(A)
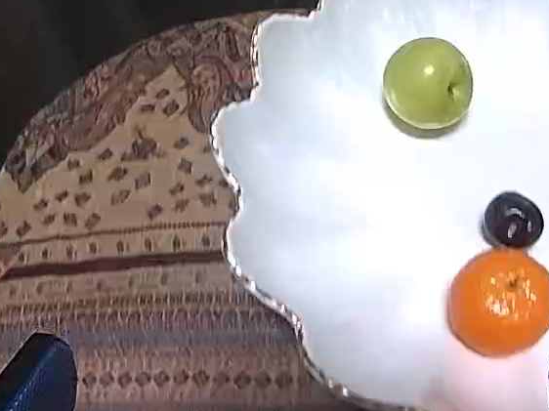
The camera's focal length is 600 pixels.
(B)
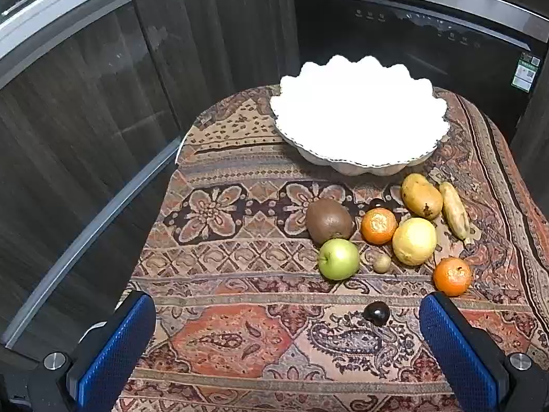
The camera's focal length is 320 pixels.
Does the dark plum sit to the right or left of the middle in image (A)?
right
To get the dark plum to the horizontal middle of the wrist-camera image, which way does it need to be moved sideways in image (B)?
left
